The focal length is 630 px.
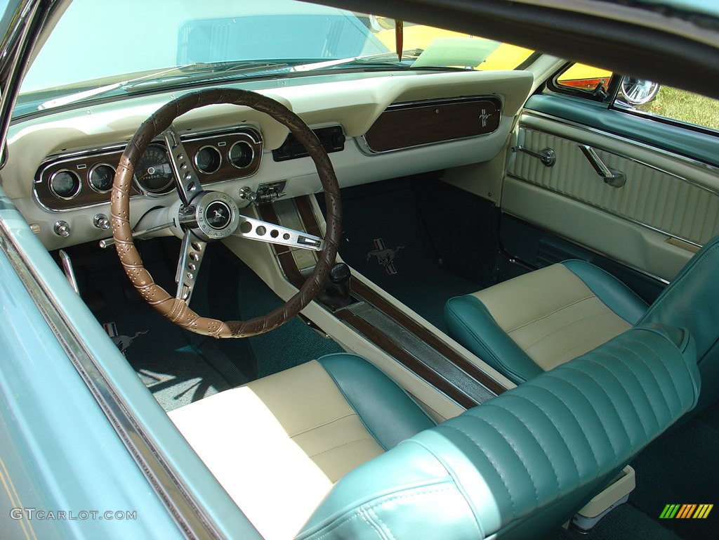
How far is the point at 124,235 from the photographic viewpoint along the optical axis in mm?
1417

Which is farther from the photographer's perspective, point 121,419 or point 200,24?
point 200,24

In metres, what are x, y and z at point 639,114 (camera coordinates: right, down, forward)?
(0.95, -0.53, 2.15)

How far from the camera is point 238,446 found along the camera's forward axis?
1.37m

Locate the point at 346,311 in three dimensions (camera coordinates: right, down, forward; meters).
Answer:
(-0.04, 0.14, 2.07)

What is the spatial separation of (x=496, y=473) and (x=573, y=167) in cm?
185

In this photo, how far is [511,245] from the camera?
2.68 m

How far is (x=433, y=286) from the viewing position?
2.87 meters

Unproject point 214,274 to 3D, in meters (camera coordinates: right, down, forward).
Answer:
(-0.58, 0.02, 2.52)

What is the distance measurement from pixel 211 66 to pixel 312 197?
648mm

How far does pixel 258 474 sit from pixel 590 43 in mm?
1117

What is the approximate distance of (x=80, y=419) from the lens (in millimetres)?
688

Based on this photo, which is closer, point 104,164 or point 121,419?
point 121,419

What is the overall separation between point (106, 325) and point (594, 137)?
1.88m

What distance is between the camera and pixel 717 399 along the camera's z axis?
1.59 meters

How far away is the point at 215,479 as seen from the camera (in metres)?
0.62

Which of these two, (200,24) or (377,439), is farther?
(200,24)

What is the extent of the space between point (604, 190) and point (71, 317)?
6.30 feet

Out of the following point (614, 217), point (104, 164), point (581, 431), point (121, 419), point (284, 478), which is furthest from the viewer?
point (614, 217)

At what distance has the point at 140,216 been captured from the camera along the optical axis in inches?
72.5

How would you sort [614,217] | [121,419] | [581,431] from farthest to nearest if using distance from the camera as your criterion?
[614,217] → [581,431] → [121,419]

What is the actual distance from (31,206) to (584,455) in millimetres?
1492

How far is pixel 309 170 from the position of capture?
7.34 ft
